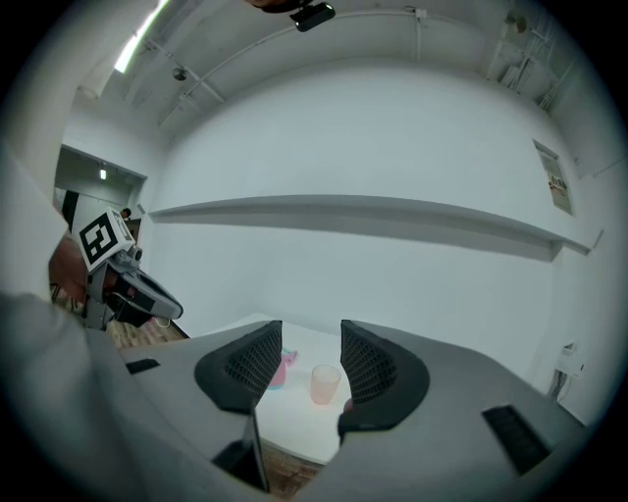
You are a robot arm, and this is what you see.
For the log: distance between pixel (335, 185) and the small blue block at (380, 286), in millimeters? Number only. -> No small blue block in view
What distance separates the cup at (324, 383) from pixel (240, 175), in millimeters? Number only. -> 1203
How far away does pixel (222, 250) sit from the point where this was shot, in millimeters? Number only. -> 1138
